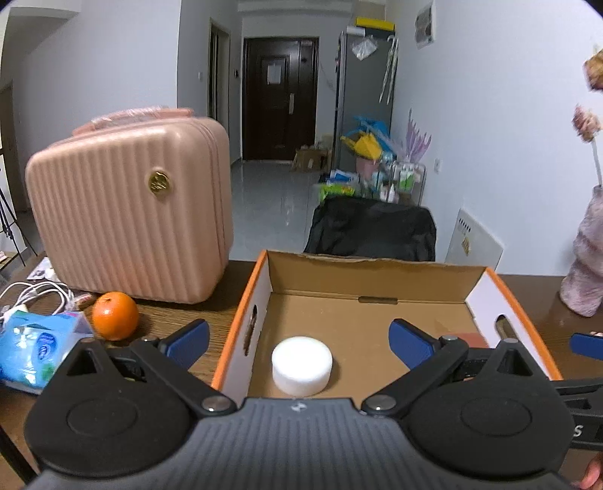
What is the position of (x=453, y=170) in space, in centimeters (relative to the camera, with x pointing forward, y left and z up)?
(133.5, -84.1, 44.8)

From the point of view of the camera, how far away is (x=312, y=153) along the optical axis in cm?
388.2

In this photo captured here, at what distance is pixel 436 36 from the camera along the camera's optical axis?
49.73 inches

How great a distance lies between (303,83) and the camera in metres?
3.823

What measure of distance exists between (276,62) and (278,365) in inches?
179.91

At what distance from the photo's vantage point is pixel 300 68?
12.132ft

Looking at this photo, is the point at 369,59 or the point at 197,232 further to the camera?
the point at 369,59

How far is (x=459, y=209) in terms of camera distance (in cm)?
128.1

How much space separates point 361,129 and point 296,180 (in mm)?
1386

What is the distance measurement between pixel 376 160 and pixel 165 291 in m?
2.174

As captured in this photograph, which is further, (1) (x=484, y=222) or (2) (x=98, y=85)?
(2) (x=98, y=85)

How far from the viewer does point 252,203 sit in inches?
112.44

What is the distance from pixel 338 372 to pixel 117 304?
10.55 inches

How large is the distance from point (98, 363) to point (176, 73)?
2621mm

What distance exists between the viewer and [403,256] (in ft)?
3.476

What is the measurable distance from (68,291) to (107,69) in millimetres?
2737

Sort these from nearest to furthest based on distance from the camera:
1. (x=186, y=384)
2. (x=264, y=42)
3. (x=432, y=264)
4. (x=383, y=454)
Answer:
(x=383, y=454) < (x=186, y=384) < (x=432, y=264) < (x=264, y=42)

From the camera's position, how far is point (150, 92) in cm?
196.9

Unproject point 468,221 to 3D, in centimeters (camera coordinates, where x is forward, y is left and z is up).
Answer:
(116.5, -79.9, 14.7)

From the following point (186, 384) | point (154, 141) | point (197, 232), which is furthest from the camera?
point (197, 232)

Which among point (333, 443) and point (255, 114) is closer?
point (333, 443)

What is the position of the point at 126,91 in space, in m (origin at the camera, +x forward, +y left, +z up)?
(1.928, 1.607, 1.495)

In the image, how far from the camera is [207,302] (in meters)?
0.371
